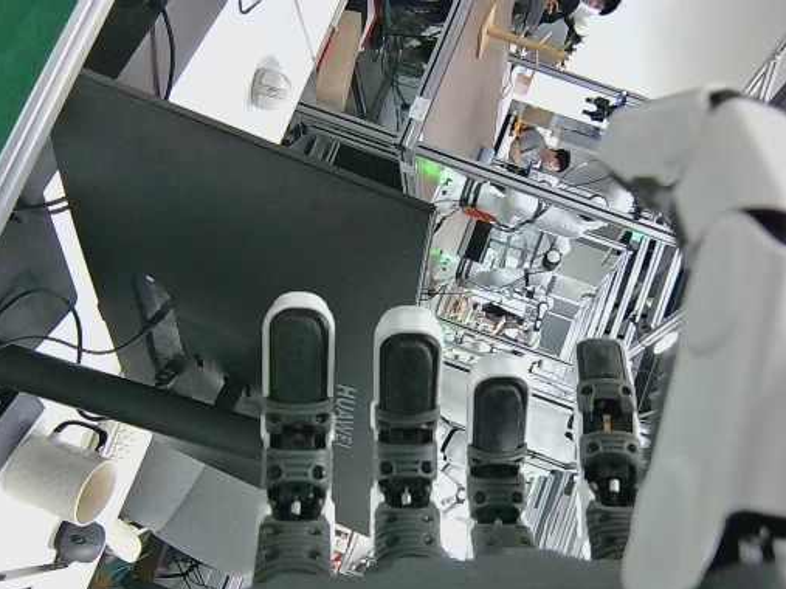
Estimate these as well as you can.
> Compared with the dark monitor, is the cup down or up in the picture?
Down.
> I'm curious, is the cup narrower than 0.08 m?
No.
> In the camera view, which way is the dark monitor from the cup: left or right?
Right.
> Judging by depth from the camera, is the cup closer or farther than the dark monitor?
Farther.
